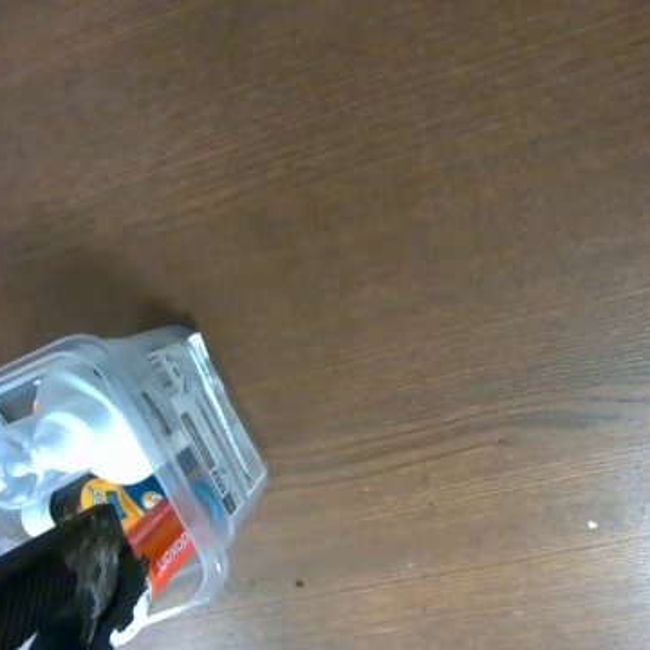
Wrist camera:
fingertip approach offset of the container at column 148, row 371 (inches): 6.5
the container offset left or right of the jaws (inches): 4.7 left
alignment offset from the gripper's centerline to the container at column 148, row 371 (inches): 4.7 left, 2.4 down
